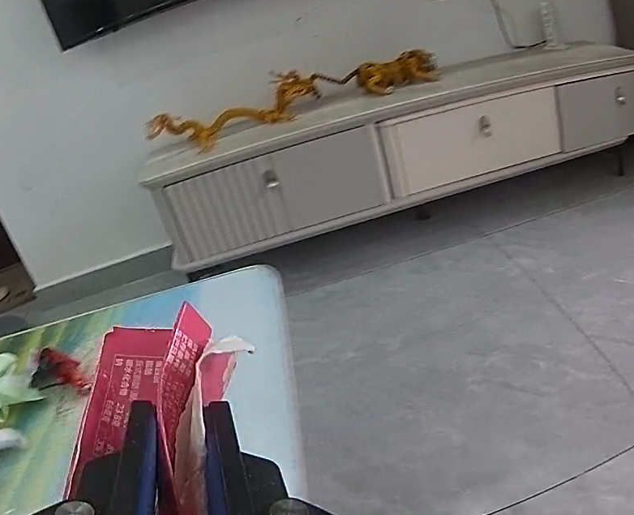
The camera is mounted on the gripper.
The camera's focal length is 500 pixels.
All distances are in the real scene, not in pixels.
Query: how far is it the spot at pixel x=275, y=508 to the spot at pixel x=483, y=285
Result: 4 feet
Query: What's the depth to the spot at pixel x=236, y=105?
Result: 5 feet
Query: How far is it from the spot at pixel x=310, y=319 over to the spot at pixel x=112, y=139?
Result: 3 feet
